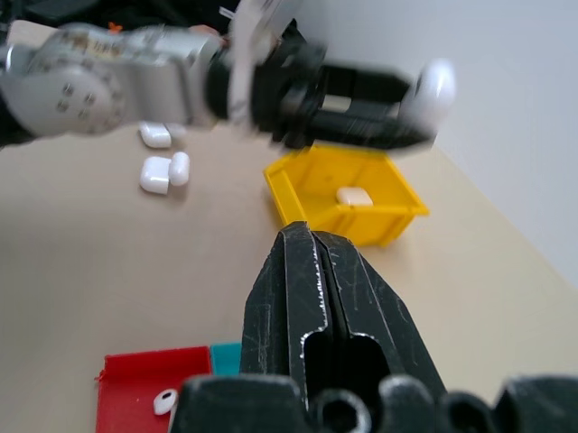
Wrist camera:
1. What's the straight distance from the yellow bin at <311, 192> over to the spot at pixel <332, 258> in cm?
41.6 cm
2. the depth at the yellow bin at <311, 192> in cm?
48.7 cm
3. For this image, determine the depth of the spot at pixel <136, 76>. (Unit: cm)
22.6 cm
4. Is the spot at pixel <332, 258> or the spot at pixel <179, 140> the nearer one?
The spot at pixel <332, 258>
5. how far is the spot at pixel <256, 84> from the spot at pixel <372, 97> in real life
(Unit: cm)
7.7 cm
6. Give me the depth of the spot at pixel <256, 84>. (Unit: cm)
21.6 cm
7. Compute the depth of the spot at pixel <190, 196> in camera coordinates. (Unit: cm)
41.7 cm
8. How far off is the spot at pixel <372, 97> from whoever took this picture in cm?
23.4 cm
